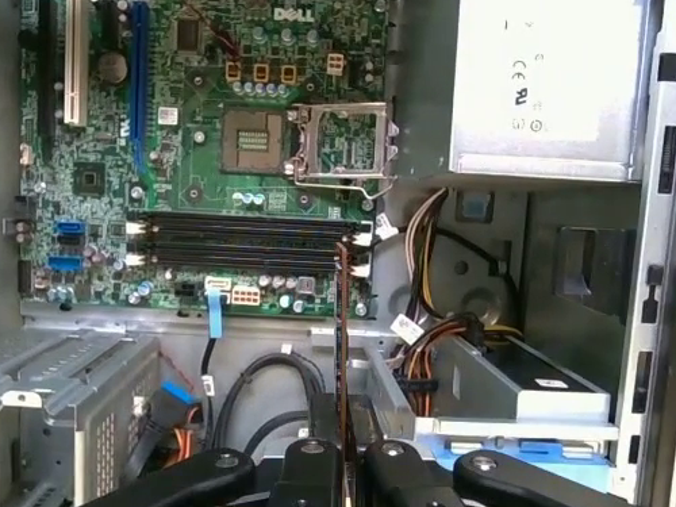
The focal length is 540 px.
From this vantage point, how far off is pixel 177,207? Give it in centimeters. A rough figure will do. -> 36 cm
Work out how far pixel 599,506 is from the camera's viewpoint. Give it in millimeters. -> 92 mm
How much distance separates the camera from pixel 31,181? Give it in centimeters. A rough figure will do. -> 35 cm
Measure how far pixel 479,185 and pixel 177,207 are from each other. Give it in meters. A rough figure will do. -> 0.19 m
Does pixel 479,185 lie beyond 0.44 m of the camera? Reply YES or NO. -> NO
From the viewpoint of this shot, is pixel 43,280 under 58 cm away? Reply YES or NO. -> YES
